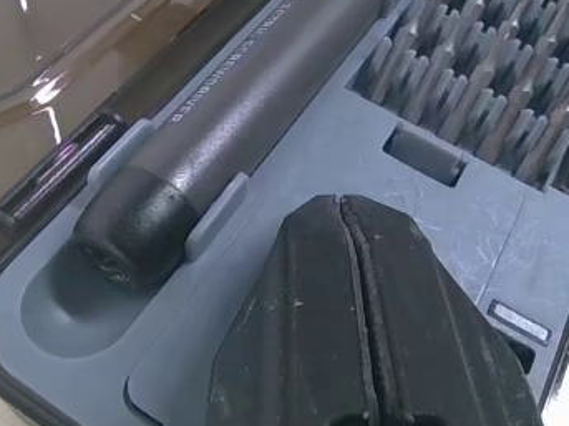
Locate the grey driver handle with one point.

column 277, row 48

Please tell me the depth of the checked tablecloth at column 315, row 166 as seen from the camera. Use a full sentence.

I can't see the checked tablecloth here.

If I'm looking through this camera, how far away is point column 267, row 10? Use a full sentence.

The camera depth at point column 267, row 10 is 5.0in.

